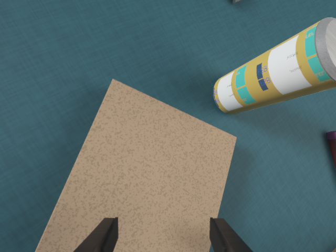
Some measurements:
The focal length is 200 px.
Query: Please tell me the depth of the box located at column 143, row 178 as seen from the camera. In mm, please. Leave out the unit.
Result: 180
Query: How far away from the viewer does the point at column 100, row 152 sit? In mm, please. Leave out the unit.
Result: 169
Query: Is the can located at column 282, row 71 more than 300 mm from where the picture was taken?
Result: No.
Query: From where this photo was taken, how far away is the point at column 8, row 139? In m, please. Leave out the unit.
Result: 0.173
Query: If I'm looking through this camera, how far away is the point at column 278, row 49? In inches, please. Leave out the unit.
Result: 6.7
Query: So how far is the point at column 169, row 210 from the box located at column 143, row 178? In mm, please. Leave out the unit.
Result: 40
